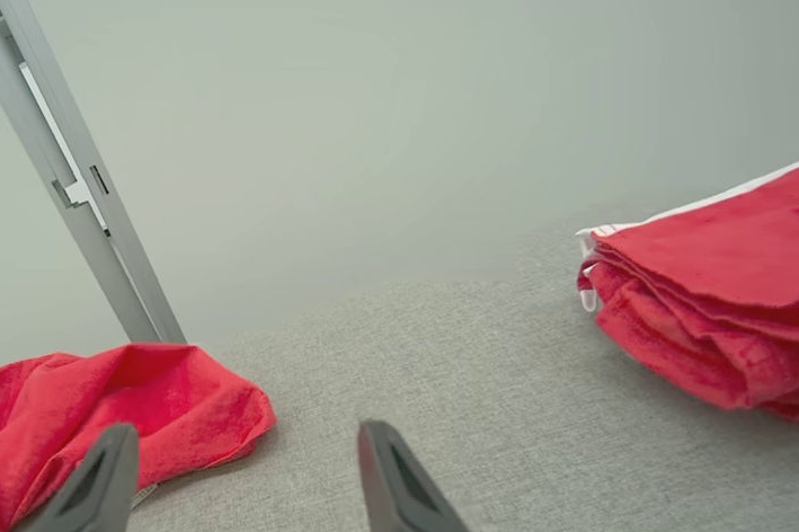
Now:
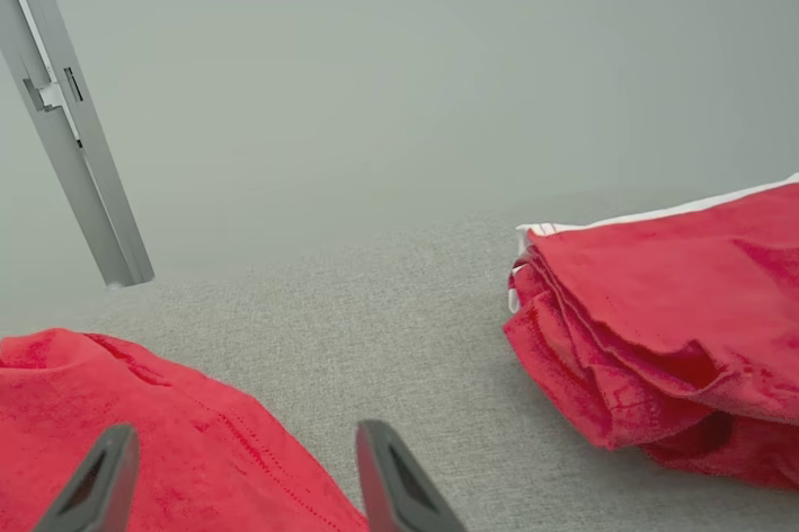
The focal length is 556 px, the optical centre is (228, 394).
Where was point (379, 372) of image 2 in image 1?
[473, 384]
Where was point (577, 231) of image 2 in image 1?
[638, 227]
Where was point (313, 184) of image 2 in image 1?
[333, 239]
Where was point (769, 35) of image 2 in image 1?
[738, 45]
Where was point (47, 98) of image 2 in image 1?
[74, 195]
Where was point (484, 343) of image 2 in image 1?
[569, 343]
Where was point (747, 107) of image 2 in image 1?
[731, 112]
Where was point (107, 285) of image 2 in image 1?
hidden
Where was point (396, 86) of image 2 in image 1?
[399, 140]
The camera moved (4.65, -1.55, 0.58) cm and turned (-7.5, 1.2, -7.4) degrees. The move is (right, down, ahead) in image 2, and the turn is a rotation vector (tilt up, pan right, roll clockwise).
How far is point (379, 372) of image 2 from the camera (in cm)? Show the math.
Same point in image 1: (473, 384)
Lens distortion: small
With the camera's turn undone = (473, 384) rotated by (7.5, -1.2, 7.4) degrees = (465, 342)
Parallax in x = 465 - 379 = 86 px
Pixels from centre = 465 - 228 = 237 px
Depth = (focal length · move right - pixels from centre · move ahead) / parallax = (556 · 4.65 - 237 · 0.58) / 86 = (2585.4 - 137.46) / 86 = 2447.94 / 86 = 28.5 cm
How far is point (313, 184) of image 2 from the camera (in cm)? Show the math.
Same point in image 1: (333, 239)
Lens distortion: small
With the camera's turn undone = (333, 239) rotated by (7.5, -1.2, 7.4) degrees = (350, 173)
Parallax in x = 350 - 313 = 37 px
Pixels from centre = 350 - 228 = 122 px
Depth = (focal length · move right - pixels from centre · move ahead) / parallax = (556 · 4.65 - 122 · 0.58) / 37 = (2585.4 - 70.76) / 37 = 2514.64 / 37 = 68.0 cm
